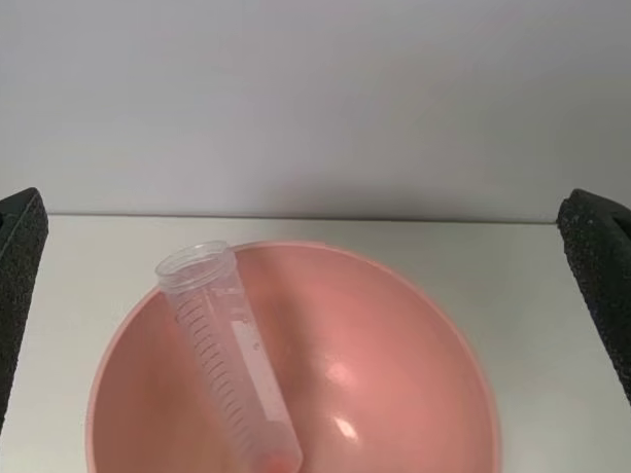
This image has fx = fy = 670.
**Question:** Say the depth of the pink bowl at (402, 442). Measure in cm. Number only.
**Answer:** 29

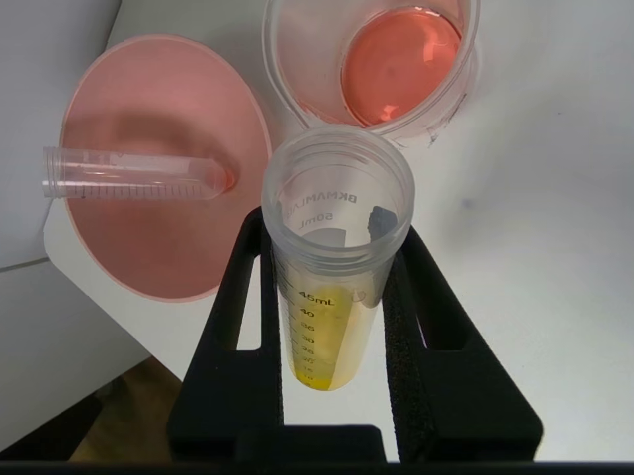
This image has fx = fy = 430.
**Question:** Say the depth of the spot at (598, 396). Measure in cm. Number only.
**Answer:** 25

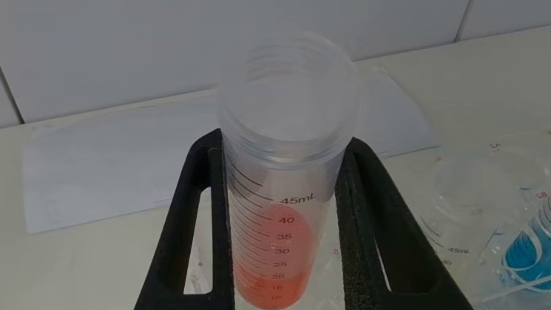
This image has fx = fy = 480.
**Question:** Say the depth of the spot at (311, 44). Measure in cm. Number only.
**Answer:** 11

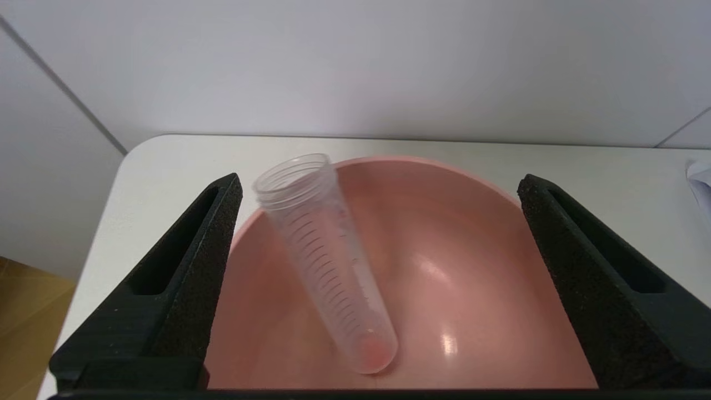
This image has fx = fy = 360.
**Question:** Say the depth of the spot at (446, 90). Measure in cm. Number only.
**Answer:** 21

